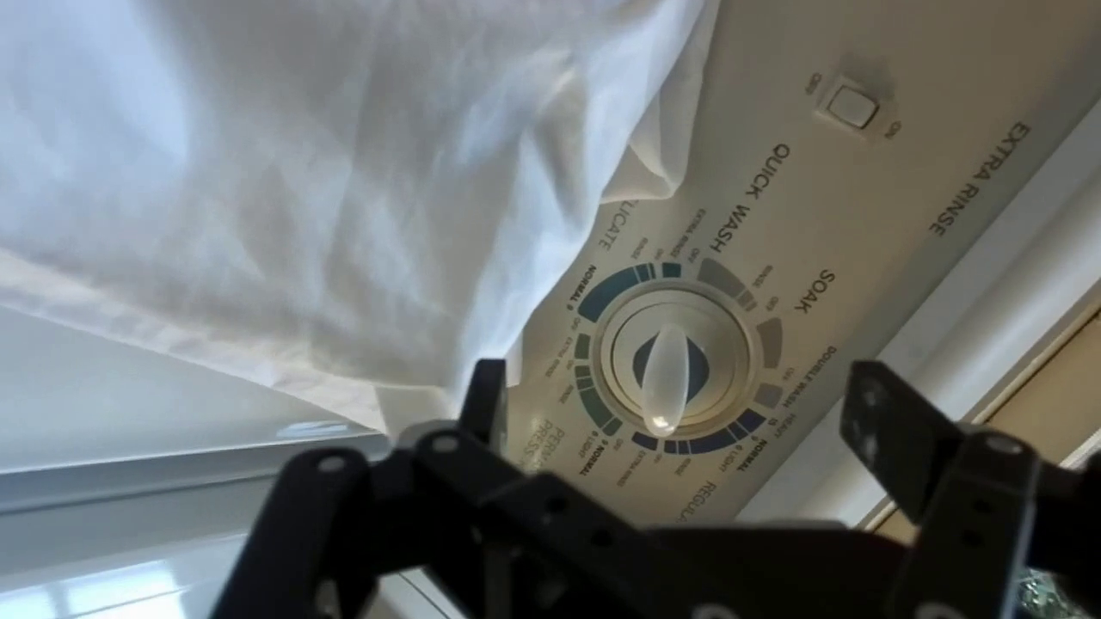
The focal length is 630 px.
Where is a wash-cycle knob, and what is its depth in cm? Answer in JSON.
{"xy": [675, 363], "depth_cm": 24.9}
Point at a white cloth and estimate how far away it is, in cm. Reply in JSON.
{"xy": [370, 181], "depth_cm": 15.6}
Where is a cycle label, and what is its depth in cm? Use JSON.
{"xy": [618, 227], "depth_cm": 26.2}
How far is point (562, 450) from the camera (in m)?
0.297
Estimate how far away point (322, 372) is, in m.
0.155
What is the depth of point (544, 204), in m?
0.170
